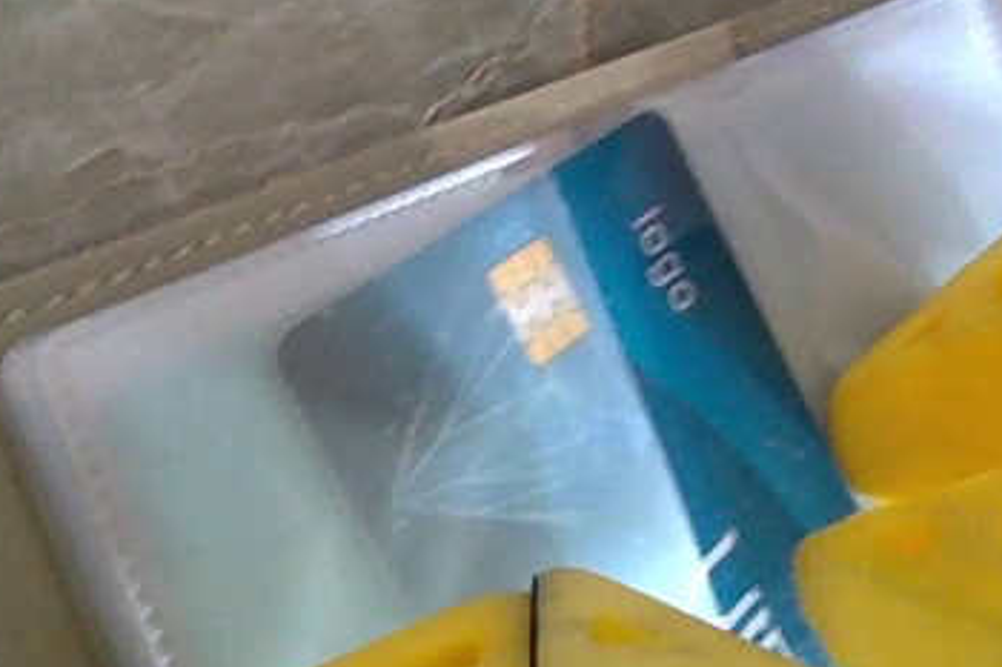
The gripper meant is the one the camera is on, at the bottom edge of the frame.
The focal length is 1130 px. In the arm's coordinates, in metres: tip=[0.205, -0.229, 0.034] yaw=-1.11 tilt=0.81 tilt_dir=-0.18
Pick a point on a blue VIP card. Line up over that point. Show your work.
Blue VIP card: at (556, 390)
Going straight down, the gripper lands at: (429, 598)
Offset right in the image ≈ 0.010 m
Offset up in the image ≈ 0.021 m
Image right, in the arm's axes = (cos(yaw), sin(yaw)) = (cos(-1.11), sin(-1.11)) = (0.445, -0.896)
Image up, in the arm's axes = (-sin(yaw), cos(yaw)) = (0.896, 0.445)
Move = offset right × image right + offset up × image up = 0.010 × (0.445, -0.896) + 0.021 × (0.896, 0.445) = (0.023, 0.000) m
Target = tip + move = (0.205, -0.229) + (0.023, 0.000) = (0.228, -0.229) m
Length of the move = √(0.023² + 0.000²) = 0.023 m
Lined up to begin with (within 0.02 m)? 0.023 ≥ 0.02, so no
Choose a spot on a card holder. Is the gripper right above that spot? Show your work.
Card holder: at (880, 147)
Going straight down, the gripper lands at: (429, 598)
Offset right in the image ≈ 0.063 m
Offset up in the image ≈ 0.053 m
Image right, in the arm's axes = (cos(yaw), sin(yaw)) = (cos(-1.11), sin(-1.11)) = (0.445, -0.896)
Image up, in the arm's axes = (-sin(yaw), cos(yaw)) = (0.896, 0.445)
Move = offset right × image right + offset up × image up = 0.063 × (0.445, -0.896) + 0.053 × (0.896, 0.445) = (0.076, -0.033) m
Target = tip + move = (0.205, -0.229) + (0.076, -0.033) = (0.281, -0.262) m
Length of the move = √(0.076² + (-0.033)²) = 0.083 m
Lined up (within 0.02 m)? 0.083 ≥ 0.02, so no
